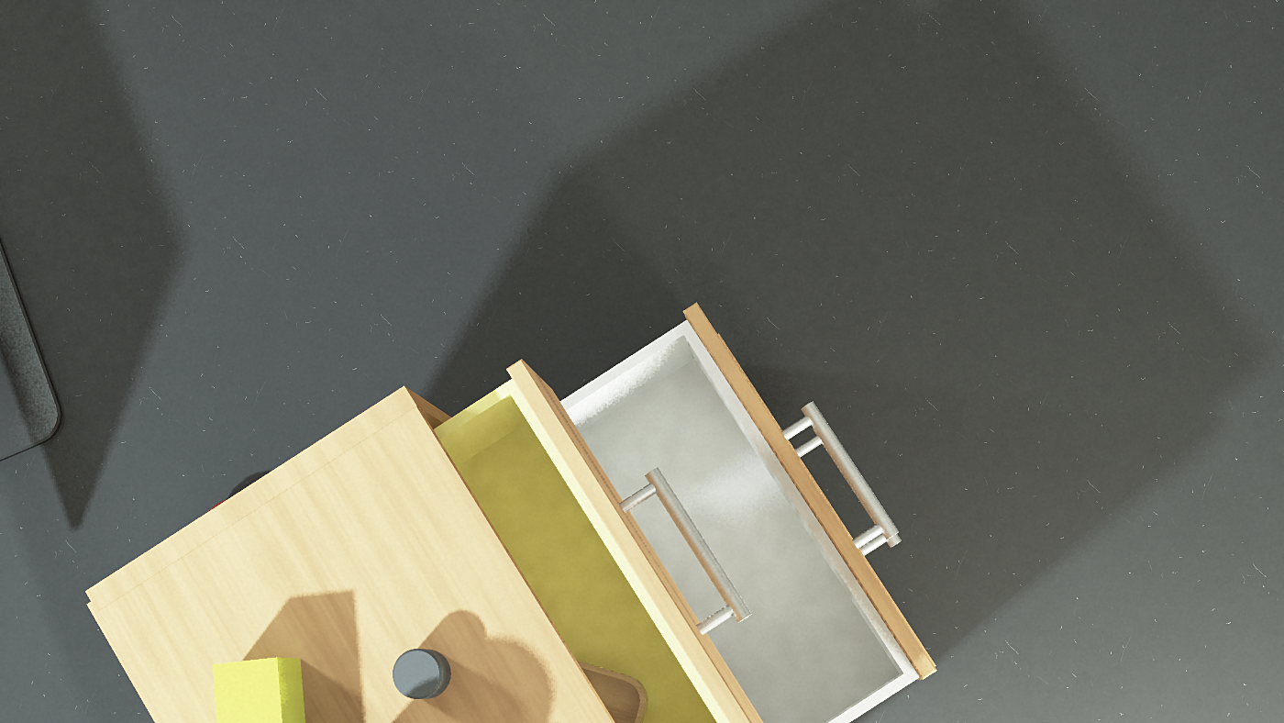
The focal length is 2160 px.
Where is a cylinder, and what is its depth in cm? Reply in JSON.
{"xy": [421, 673], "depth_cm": 132.6}
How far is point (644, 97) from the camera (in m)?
1.94
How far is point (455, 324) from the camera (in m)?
1.93
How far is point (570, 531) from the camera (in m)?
1.53
